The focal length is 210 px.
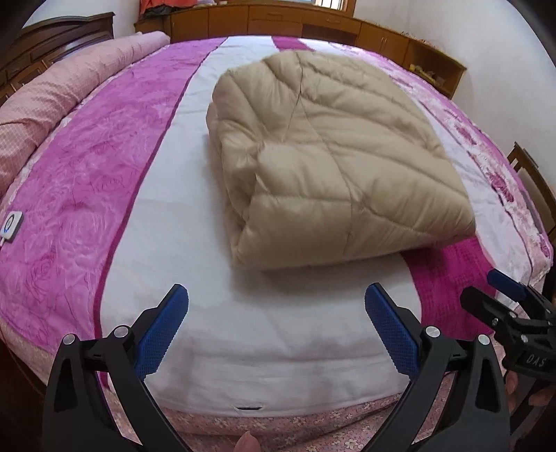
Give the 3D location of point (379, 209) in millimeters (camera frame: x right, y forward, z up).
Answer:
(64, 123, 11)

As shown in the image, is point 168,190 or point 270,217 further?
point 168,190

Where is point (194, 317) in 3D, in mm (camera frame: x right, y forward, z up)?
(-65, 151, -71)

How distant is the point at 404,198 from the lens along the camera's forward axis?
0.124m

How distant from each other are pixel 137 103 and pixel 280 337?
537mm

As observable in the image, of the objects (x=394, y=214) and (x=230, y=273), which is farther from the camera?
(x=230, y=273)

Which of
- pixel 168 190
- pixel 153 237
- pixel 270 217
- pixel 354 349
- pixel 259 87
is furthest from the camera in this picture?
pixel 168 190

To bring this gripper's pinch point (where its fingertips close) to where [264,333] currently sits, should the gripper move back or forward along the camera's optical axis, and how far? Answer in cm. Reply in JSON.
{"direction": "forward", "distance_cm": 2.0}

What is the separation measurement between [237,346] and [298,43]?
1.339 metres

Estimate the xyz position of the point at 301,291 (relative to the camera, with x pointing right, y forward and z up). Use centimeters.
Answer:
(2.1, 17.0, -5.2)

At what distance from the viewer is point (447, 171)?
0.148 m

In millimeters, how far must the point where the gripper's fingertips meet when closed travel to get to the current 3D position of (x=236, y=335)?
58

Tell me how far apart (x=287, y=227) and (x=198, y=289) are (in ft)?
0.319

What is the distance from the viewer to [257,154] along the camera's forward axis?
13.0 centimetres

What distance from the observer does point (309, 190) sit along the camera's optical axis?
122 mm

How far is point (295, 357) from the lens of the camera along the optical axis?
5.60 inches

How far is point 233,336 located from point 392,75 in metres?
1.023

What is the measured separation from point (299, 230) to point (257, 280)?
73mm

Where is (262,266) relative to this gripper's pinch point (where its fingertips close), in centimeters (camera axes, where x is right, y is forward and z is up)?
(-0.9, 1.0, 0.9)

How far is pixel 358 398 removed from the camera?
12.3cm

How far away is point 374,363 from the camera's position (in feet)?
0.457

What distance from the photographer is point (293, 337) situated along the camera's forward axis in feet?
0.491

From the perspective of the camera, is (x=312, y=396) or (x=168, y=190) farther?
(x=168, y=190)

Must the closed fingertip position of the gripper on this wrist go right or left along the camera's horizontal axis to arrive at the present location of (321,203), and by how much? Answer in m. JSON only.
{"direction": "right", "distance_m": 0.026}

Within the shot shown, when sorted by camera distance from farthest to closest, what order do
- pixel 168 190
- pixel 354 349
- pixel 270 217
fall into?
pixel 168 190 → pixel 354 349 → pixel 270 217

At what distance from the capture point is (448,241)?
6.32 inches

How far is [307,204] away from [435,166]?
13.0 centimetres
